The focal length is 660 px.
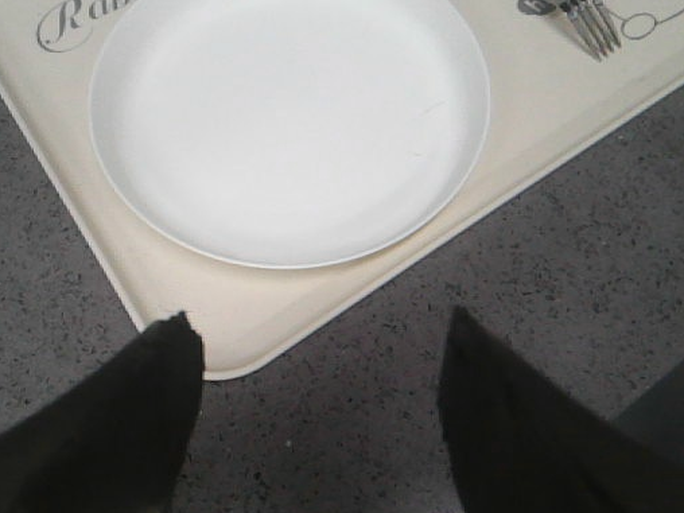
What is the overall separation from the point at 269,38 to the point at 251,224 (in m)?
0.107

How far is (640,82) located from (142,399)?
308 millimetres

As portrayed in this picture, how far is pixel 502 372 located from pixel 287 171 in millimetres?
218

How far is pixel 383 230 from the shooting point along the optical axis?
29.0 cm

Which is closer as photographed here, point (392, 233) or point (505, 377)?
point (505, 377)

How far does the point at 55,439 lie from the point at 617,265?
259 mm

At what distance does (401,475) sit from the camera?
0.252 m

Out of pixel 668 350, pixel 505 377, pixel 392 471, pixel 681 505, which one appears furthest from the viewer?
pixel 668 350

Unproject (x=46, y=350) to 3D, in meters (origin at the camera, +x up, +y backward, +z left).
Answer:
(-0.038, -0.269, 0.120)

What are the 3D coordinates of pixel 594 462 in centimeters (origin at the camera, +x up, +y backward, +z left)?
(-2.3, -7.6, -2.8)

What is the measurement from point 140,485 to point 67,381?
189 mm

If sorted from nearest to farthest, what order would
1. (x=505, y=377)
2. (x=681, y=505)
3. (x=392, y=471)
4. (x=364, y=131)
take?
(x=681, y=505), (x=505, y=377), (x=392, y=471), (x=364, y=131)

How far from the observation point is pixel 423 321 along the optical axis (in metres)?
0.276

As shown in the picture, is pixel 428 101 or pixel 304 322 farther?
pixel 428 101

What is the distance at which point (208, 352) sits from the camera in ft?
0.884

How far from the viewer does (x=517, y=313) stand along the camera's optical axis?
0.278 metres

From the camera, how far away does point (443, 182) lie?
0.300 meters

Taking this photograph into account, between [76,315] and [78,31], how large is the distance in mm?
156

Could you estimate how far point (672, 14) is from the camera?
34.3cm

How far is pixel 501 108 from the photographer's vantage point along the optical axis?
0.319m

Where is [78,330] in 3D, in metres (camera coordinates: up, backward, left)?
(-0.030, -0.273, 0.109)

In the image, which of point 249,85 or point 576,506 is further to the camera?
point 249,85

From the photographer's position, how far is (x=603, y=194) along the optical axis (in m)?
0.301
